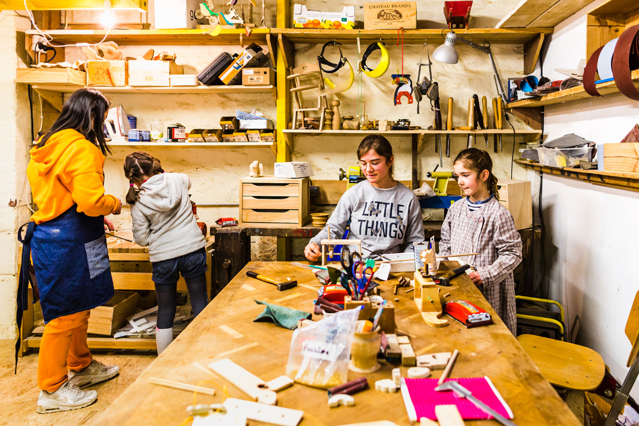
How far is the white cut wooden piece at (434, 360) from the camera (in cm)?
109.9
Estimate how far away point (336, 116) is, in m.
3.38
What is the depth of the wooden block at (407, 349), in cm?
109.7
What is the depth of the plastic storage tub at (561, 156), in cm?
254.7
